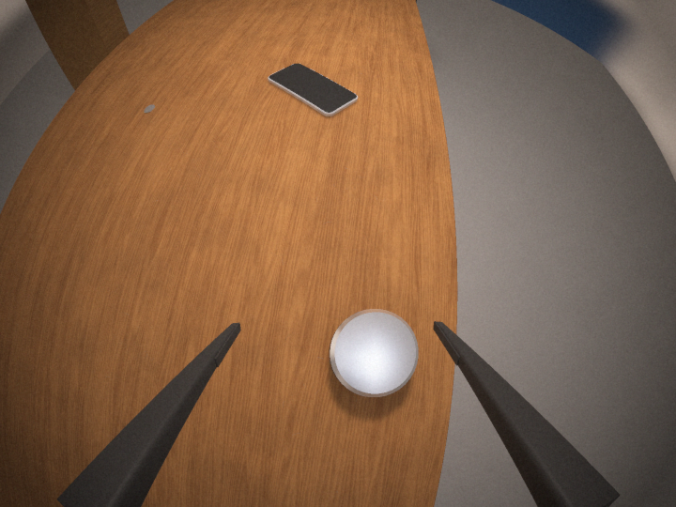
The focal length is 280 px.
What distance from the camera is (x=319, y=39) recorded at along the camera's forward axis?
1.611 ft

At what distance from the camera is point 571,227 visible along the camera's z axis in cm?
115.0

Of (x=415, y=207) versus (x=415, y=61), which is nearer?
(x=415, y=207)

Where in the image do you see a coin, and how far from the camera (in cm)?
(149, 109), 38.7 cm

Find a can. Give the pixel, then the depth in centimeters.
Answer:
(374, 353), 24.8 centimeters

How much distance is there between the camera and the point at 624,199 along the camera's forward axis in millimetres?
1331

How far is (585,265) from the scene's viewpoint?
1.078 metres

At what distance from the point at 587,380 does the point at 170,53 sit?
6.250 ft

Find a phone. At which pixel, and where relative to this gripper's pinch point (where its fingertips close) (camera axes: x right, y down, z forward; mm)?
(314,89), offset (-38, -303, 266)

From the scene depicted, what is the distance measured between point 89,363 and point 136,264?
0.481ft

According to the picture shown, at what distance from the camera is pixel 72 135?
1.196 feet

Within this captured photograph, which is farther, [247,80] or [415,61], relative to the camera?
[415,61]

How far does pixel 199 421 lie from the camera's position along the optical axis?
0.782ft

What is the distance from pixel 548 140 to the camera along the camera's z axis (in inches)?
54.74

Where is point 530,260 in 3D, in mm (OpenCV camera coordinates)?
(846, 31, 1053)

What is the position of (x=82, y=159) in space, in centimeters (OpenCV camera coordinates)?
(-45.8, -16.9, 34.4)

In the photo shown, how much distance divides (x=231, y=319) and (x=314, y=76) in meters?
0.405

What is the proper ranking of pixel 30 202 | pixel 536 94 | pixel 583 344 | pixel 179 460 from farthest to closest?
pixel 536 94, pixel 583 344, pixel 30 202, pixel 179 460

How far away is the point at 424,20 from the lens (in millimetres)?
1857

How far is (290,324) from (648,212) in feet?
9.508
